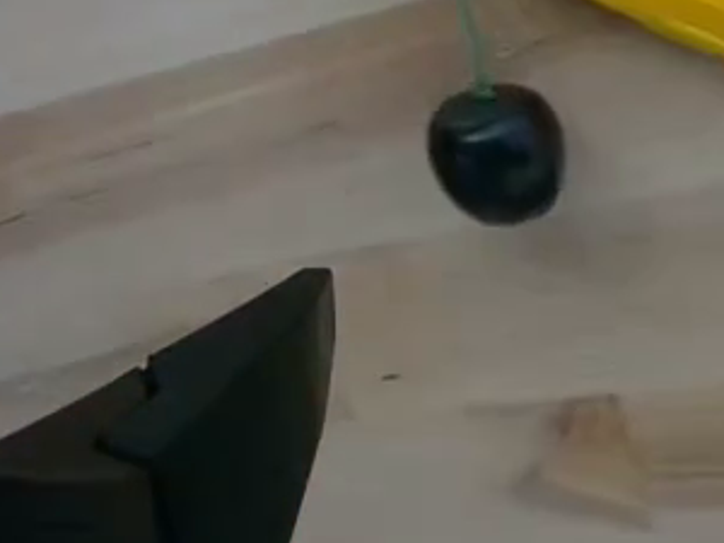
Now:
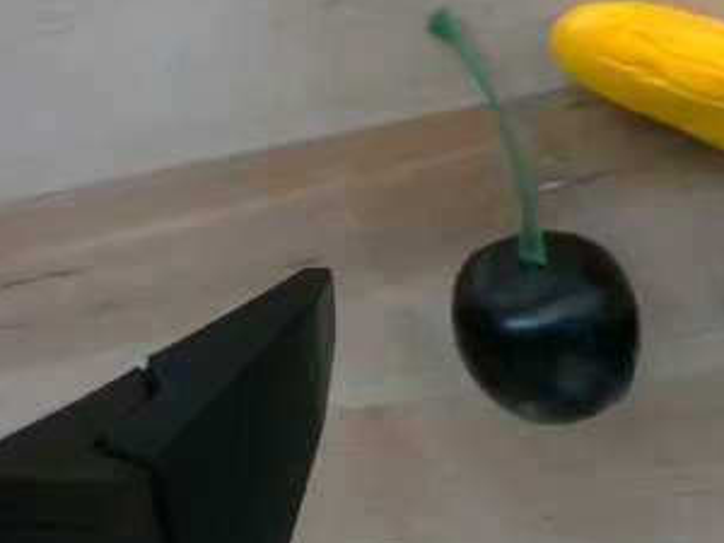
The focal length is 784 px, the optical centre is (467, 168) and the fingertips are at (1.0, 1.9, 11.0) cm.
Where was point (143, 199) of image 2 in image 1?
[205, 78]
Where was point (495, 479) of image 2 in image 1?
[476, 302]
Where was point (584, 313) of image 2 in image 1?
[521, 129]
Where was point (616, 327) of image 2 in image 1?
[545, 139]
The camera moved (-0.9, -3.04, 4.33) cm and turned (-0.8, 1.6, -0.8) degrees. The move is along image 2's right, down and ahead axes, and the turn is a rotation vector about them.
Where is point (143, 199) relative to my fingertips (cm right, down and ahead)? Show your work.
Same point in image 1: (205, 78)
Lens distortion: small
With the camera's turn undone = (205, 78) rotated by (0.8, -1.6, 0.8) degrees = (181, 62)
Shift in y = 62 − 199 = -137 px
Pixels from centre = 62 − 168 = -106 px
Depth = (focal length × move down − pixels from centre × move ahead) / shift = (784 × (-3.04) − (-106) × 4.33) / (-137) = (-2383.36 − (-458.98)) / (-137) = -1924.38 / (-137) = 14.0 cm
Right of the camera = (x − centre x) × depth / focal length = (143 − 467) × 14.0 / 784 = -5.8 cm
Down from the camera = (y − centre y) × depth / focal length = (199 − 168) × 14.0 / 784 = 0.6 cm
Offset = (right, down, depth) − fingertips = (-5.8, 0.6, 14.0) − (1.0, 1.9, 11.0) = (-6.8, -1.3, 3.0) cm
Between the fingers? no
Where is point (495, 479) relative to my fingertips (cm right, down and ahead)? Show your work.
Same point in image 1: (476, 302)
Lens distortion: small
With the camera's turn undone = (476, 302) rotated by (0.8, -1.6, 0.8) degrees = (452, 291)
Shift in y = 291 − 479 = -188 px
Pixels from centre = 291 − 168 = 123 px
Depth = (focal length × move down − pixels from centre × move ahead) / shift = (784 × (-3.04) − 123 × 4.33) / (-188) = (-2383.36 − 532.59) / (-188) = -2915.95 / (-188) = 15.5 cm
Right of the camera = (x − centre x) × depth / focal length = (495 − 467) × 15.5 / 784 = 0.6 cm
Down from the camera = (y − centre y) × depth / focal length = (479 − 168) × 15.5 / 784 = 6.1 cm
Offset = (right, down, depth) − fingertips = (0.6, 6.1, 15.5) − (1.0, 1.9, 11.0) = (-0.4, 4.2, 4.5) cm
Between the fingers? no
